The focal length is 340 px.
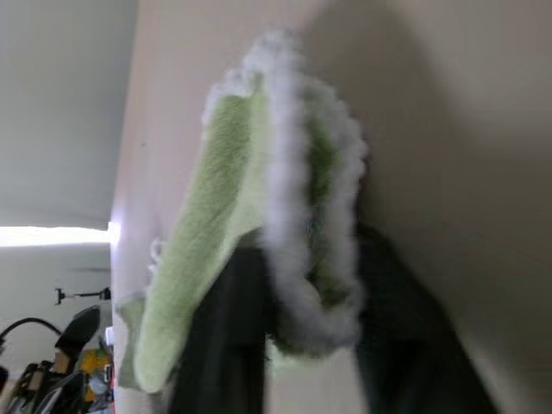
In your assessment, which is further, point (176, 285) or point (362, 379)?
point (176, 285)

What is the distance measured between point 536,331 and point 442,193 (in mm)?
30

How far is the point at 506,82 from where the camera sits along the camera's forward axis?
64 mm

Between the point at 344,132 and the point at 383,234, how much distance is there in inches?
1.09

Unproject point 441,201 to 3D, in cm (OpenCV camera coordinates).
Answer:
(3.6, -0.1, 7.3)

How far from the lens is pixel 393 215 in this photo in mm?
80

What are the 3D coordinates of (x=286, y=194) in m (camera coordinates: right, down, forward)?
(0.003, -0.003, 0.074)

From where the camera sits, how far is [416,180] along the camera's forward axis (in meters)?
0.08

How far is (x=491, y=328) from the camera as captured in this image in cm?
6.7

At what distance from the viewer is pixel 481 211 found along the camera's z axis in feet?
0.22

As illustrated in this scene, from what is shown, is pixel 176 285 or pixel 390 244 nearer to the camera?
pixel 390 244

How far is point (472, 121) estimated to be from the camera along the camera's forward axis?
0.07 metres

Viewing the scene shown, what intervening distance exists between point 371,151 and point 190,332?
0.194 ft

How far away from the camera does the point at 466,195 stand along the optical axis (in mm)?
69

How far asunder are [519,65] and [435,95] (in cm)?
1.6

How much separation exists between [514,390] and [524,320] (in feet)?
0.04

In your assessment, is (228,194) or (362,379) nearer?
(362,379)

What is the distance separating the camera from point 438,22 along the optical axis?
76 millimetres

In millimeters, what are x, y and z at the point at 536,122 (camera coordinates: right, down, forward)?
(47, -15, 60)

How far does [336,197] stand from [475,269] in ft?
0.11

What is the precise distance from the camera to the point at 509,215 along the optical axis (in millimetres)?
63
